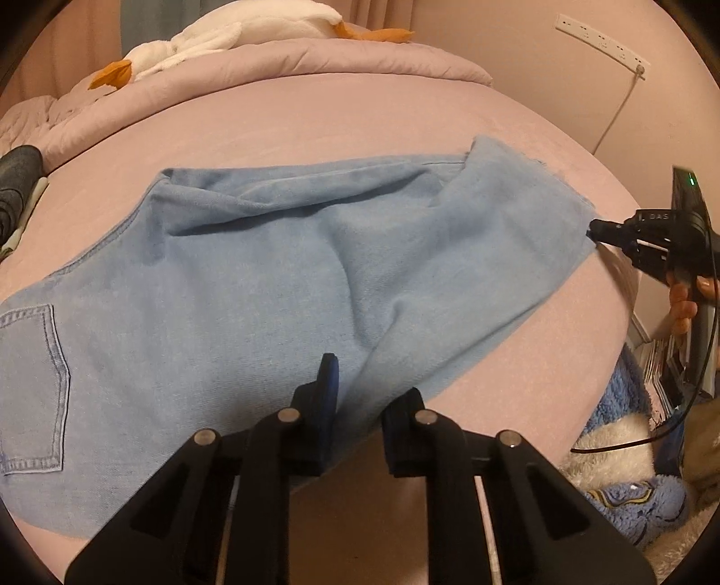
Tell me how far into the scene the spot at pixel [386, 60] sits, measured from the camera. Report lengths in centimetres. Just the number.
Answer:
43.1
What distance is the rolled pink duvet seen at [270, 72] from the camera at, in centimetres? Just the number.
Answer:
35.5
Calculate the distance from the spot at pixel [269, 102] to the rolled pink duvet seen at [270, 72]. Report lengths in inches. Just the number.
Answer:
6.2
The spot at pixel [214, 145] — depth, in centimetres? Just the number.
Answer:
21.8
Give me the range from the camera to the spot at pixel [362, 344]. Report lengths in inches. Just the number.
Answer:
4.8
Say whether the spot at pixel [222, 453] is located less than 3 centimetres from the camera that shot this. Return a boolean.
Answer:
False
